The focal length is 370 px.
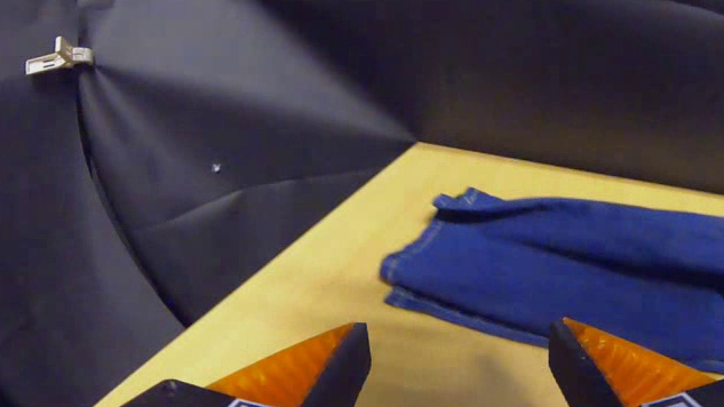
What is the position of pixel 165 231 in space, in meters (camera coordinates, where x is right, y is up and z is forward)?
(-0.318, -0.058, 0.525)

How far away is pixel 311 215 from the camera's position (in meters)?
0.59

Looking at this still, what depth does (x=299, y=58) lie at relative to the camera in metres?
0.47

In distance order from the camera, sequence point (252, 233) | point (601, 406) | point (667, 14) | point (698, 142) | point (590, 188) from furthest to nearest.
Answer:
point (252, 233), point (590, 188), point (698, 142), point (667, 14), point (601, 406)

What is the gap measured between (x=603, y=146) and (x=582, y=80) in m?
0.12

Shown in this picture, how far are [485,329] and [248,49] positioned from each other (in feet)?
1.56

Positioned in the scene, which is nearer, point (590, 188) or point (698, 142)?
point (698, 142)

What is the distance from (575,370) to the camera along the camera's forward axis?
102mm

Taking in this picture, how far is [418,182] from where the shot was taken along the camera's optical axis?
0.48 meters

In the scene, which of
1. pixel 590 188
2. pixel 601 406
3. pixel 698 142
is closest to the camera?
pixel 601 406

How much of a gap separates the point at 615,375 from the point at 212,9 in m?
0.58

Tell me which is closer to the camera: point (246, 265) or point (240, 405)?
point (240, 405)

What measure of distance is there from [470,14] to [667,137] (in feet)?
0.95

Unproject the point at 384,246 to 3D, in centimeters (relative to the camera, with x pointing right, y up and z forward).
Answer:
(2.2, -5.0, 37.5)

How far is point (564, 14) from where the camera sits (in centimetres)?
26.9

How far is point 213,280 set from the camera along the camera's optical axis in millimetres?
563

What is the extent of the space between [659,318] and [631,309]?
0.089 feet

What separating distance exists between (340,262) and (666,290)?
308 millimetres

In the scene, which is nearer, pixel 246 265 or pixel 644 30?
pixel 644 30

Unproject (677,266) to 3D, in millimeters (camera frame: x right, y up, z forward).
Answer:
(257, -73, 220)

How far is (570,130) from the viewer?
390mm

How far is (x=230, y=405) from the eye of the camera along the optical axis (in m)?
0.08

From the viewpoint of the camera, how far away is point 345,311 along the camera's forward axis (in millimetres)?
304
